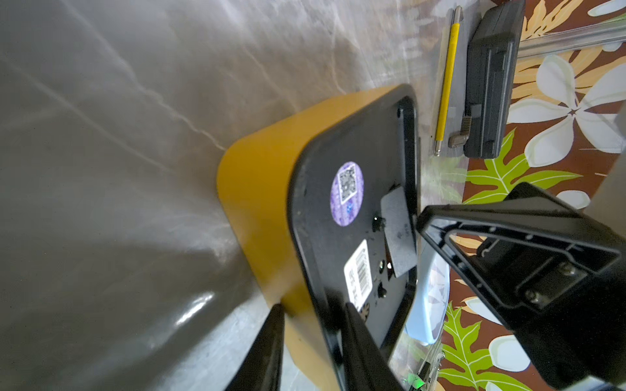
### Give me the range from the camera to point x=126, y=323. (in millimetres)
Roughly 67 millimetres.

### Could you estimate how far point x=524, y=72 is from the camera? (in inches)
Roughly 23.0 inches.

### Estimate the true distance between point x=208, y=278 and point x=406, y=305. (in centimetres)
Roughly 13.6 centimetres.

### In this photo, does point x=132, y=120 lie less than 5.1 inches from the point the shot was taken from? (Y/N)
Y.

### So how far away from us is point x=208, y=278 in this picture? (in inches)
Roughly 3.3 inches.

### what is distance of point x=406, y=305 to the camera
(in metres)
Roughly 0.156 metres.

